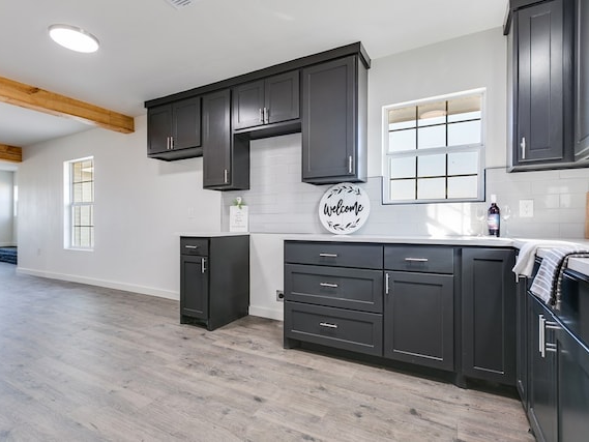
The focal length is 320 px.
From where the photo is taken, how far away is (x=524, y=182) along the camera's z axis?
7.78 ft

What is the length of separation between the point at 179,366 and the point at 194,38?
261 centimetres

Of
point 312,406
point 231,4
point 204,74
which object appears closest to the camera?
point 312,406

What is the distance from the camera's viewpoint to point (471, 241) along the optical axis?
1.94 meters

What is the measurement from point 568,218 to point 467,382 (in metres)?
1.33

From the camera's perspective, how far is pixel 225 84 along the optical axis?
133 inches

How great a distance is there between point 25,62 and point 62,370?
286 cm

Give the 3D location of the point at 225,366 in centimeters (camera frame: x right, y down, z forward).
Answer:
(-50, 104, 225)

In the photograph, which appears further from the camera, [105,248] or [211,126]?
[105,248]

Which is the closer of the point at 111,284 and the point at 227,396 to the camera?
the point at 227,396

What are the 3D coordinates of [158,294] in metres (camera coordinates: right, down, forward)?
(-1.90, 1.03, 4.39)

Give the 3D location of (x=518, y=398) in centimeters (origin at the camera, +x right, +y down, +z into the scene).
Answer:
(132, 105, 191)

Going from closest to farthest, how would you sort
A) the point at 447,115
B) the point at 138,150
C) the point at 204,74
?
the point at 447,115
the point at 204,74
the point at 138,150

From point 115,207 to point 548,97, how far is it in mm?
5267

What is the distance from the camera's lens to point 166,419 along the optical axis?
64.7 inches

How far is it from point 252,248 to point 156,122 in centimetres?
202

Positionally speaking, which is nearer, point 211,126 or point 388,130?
point 388,130

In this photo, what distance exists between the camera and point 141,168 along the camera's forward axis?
4572 mm

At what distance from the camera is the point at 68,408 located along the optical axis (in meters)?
1.72

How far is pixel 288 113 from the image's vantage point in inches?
118

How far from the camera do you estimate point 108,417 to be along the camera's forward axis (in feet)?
5.40

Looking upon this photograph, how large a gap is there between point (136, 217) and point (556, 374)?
4.82 meters

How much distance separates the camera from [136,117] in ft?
15.1
